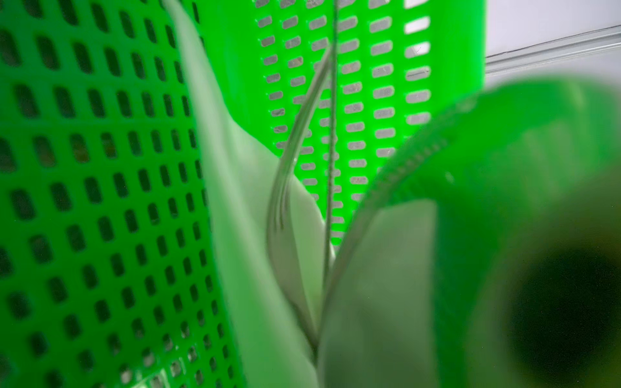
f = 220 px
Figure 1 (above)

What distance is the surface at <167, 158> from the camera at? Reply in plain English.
The estimated depth of the surface at <167, 158> from the camera is 8.3 cm.
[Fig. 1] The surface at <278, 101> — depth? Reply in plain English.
The camera depth at the surface at <278, 101> is 11.1 cm.
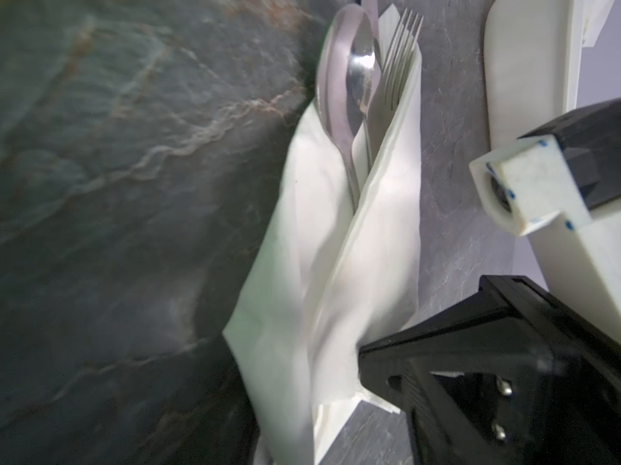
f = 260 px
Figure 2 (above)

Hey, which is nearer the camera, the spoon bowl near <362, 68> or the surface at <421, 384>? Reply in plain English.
Comparing the spoon bowl near <362, 68> and the surface at <421, 384>, the smaller distance from the camera belongs to the surface at <421, 384>.
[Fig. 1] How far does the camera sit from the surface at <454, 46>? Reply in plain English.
From where the picture was taken, the surface at <454, 46> is about 7.2 cm away.
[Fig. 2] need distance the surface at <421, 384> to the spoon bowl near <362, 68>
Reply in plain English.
As the crow flies, the surface at <421, 384> to the spoon bowl near <362, 68> is 11.0 cm.
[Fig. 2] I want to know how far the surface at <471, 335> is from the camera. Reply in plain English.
The depth of the surface at <471, 335> is 11.3 cm.
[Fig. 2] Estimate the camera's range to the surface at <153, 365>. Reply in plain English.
The camera sees the surface at <153, 365> at a depth of 7.7 cm.
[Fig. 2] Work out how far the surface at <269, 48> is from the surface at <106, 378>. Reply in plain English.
The actual distance between the surface at <269, 48> and the surface at <106, 378> is close to 10.4 cm.
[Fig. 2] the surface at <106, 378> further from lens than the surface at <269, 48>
Nope.
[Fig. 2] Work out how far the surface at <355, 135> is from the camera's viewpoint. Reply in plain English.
The image puts the surface at <355, 135> at a depth of 11.9 cm.
